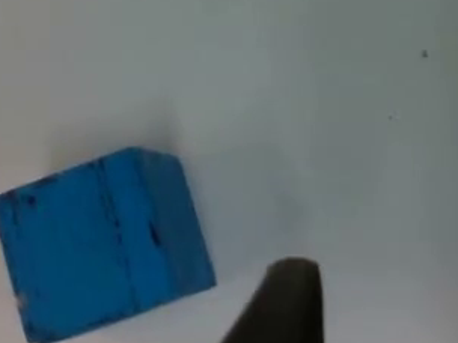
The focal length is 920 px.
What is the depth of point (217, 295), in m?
0.33
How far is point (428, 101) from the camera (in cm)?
33.3
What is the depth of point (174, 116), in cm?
34.1
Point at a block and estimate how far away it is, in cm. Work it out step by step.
Position in the image: (100, 247)
Edges: (10, 272), (194, 210)
Size in pixels = sqrt((194 - 10)**2 + (272 - 210)**2) = 194 px
Physical size ~ 6.4 cm
Depth = focal length * physical size / size in pixels = 920 * 6.4 / 194 = 30.4 cm
